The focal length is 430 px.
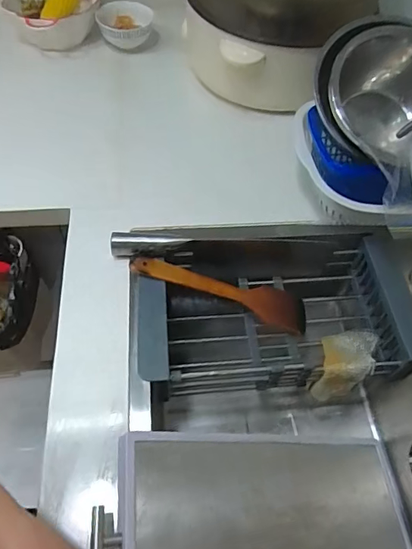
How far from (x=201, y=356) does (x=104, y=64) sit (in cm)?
61.2

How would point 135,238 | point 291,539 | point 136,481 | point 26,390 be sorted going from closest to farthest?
point 136,481 < point 291,539 < point 135,238 < point 26,390

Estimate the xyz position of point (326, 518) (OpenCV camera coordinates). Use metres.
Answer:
(0.143, 0.286, 0.542)

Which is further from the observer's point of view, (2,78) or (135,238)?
(2,78)

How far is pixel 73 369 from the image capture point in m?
0.541

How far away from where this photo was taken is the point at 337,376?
581 millimetres

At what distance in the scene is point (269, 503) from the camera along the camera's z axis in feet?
1.681

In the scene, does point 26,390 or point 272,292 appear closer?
point 272,292

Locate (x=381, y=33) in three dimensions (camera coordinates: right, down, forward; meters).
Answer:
(0.236, -0.324, 0.551)

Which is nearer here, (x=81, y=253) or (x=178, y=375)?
(x=178, y=375)

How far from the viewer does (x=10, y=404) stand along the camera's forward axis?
1269mm

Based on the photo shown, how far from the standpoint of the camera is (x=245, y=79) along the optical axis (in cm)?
71.3

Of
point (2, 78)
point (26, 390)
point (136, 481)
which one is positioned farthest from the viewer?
point (26, 390)

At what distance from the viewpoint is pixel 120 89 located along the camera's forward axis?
83.5 cm

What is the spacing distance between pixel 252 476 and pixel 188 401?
0.650ft

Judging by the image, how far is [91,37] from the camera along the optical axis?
2.708ft

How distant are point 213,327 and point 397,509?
35.8cm

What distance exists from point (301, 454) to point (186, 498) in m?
0.172

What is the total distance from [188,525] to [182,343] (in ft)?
0.756

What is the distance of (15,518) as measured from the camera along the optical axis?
0.371 meters

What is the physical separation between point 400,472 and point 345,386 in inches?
6.80

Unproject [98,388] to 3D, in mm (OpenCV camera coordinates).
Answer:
(-125, 132, 523)

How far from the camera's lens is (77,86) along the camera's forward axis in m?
0.841
